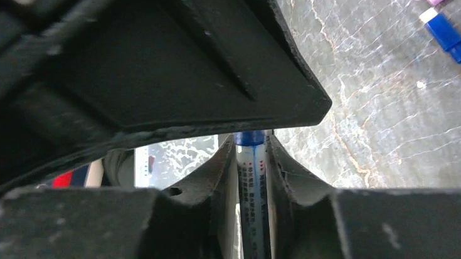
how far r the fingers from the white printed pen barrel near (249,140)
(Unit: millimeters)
49 mm from the fingertips.
